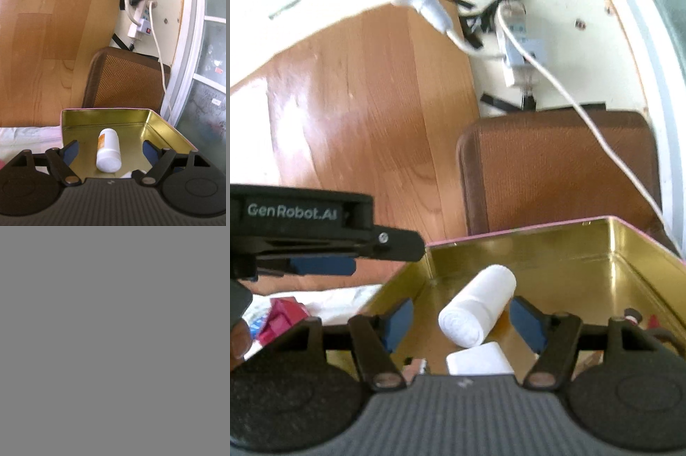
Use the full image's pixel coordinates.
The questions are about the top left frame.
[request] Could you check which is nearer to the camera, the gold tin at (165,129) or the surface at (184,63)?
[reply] The gold tin at (165,129)
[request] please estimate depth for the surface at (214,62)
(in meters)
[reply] ~0.360 m
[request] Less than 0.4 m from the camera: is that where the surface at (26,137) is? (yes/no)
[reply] Yes
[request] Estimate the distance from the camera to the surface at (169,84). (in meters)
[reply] ~0.548 m
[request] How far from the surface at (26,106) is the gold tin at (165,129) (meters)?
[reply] ~0.432 m
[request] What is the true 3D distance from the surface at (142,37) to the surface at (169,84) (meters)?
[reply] ~0.277 m
